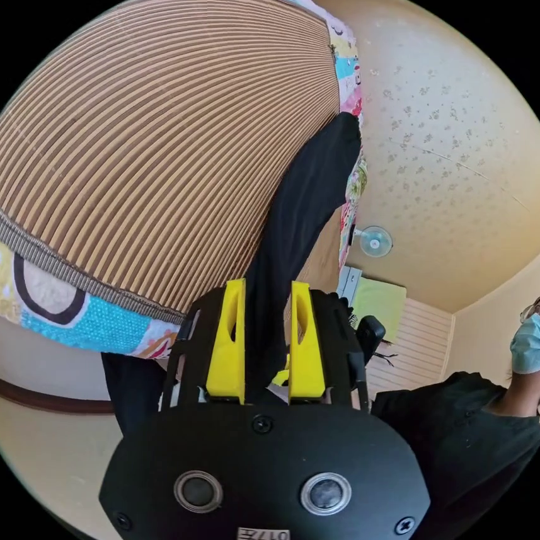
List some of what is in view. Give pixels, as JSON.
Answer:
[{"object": "ribbed straw mat", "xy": [155, 134]}, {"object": "wall fan", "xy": [374, 241]}, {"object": "black long pants", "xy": [306, 192]}, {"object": "colourful patterned sheet", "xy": [47, 293]}]

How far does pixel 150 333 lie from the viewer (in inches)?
7.86

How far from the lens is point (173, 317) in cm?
23.0

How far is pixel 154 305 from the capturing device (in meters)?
0.198

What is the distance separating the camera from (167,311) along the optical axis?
0.719 ft
